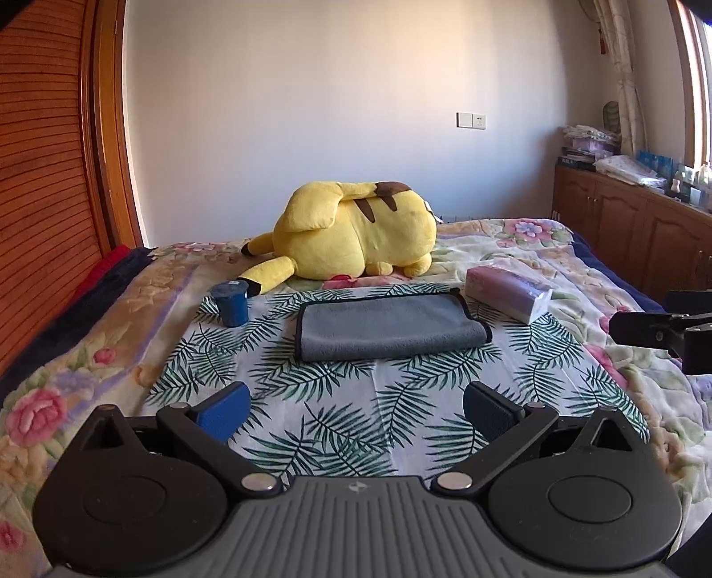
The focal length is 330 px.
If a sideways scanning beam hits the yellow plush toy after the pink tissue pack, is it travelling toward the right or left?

Left

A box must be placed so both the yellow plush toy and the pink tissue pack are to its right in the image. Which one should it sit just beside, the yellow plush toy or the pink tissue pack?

The yellow plush toy

